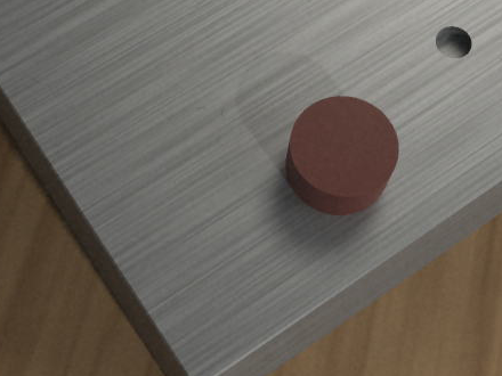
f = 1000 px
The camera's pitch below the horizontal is 70°.
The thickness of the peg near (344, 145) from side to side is 2.4 centimetres.
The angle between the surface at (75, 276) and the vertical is 90°.
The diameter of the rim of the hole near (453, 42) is 0.9 centimetres.
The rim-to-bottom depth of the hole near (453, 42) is 0.5 centimetres.
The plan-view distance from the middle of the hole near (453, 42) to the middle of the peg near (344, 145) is 4.5 centimetres.
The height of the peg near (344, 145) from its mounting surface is 1.3 centimetres.
